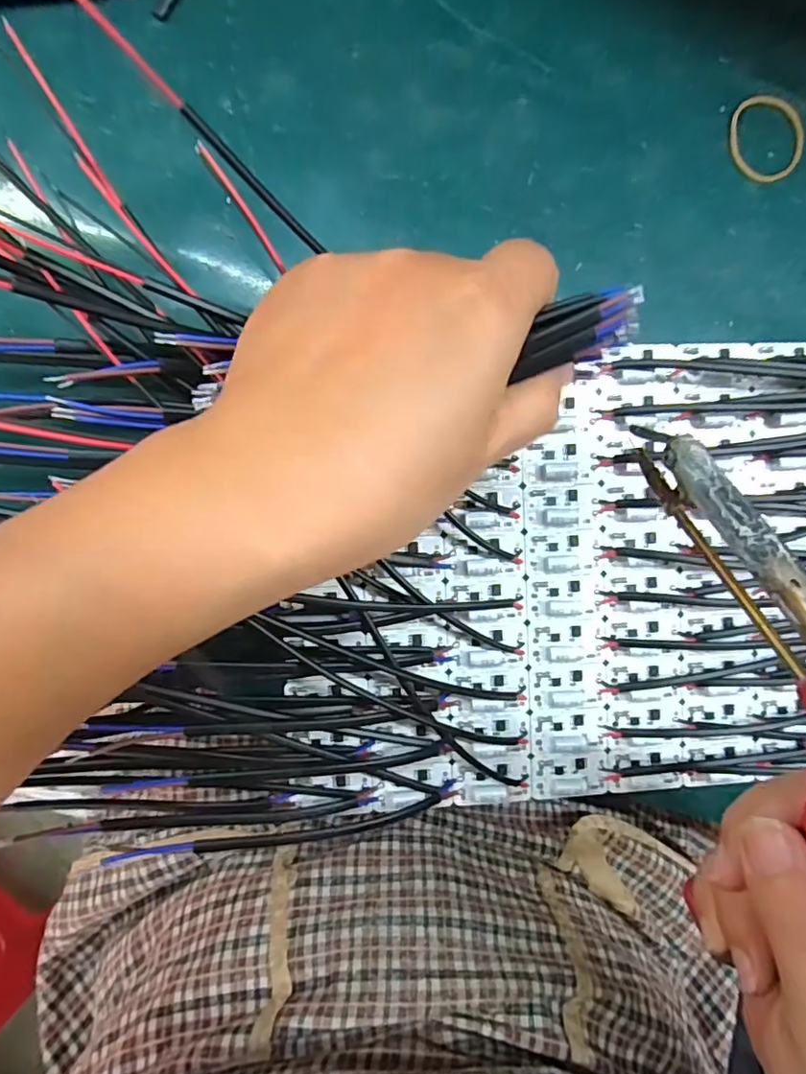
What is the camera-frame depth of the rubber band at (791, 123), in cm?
24.7
